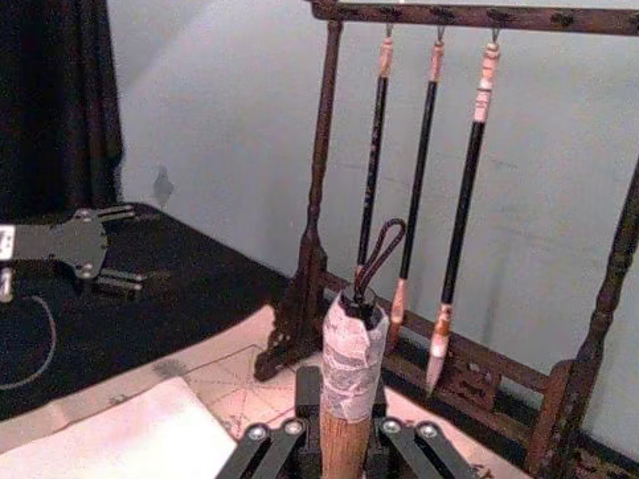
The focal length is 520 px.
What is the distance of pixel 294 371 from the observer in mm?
528

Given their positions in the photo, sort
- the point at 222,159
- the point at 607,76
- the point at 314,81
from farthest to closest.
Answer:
the point at 222,159 → the point at 314,81 → the point at 607,76

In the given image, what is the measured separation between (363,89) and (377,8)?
7.87 inches

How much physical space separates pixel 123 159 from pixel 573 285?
859 mm

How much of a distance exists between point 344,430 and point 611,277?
0.825 feet

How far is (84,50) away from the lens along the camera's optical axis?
0.936 meters

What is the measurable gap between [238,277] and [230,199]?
0.141m

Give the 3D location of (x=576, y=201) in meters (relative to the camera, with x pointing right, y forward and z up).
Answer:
(0.218, 0.443, 0.032)

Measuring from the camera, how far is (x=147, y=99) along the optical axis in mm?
913

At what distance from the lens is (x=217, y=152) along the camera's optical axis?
79.8 cm

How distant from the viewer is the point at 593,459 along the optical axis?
0.441 meters

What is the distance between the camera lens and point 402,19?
1.216 ft

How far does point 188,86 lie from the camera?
0.814 metres

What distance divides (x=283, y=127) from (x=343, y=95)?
114mm

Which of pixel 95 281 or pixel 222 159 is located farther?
pixel 222 159

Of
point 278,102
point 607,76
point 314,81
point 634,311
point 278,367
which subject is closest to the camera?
point 607,76

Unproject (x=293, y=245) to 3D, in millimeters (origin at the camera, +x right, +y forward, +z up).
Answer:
(-36, 714, -7)

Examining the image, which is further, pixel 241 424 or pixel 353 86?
pixel 353 86

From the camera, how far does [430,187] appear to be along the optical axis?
54.4 cm

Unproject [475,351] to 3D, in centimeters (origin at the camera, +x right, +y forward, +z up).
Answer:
(11.7, 39.5, -8.3)

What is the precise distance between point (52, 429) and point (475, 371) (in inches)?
13.51

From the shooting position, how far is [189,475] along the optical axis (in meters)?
0.397

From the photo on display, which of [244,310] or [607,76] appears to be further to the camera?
[244,310]
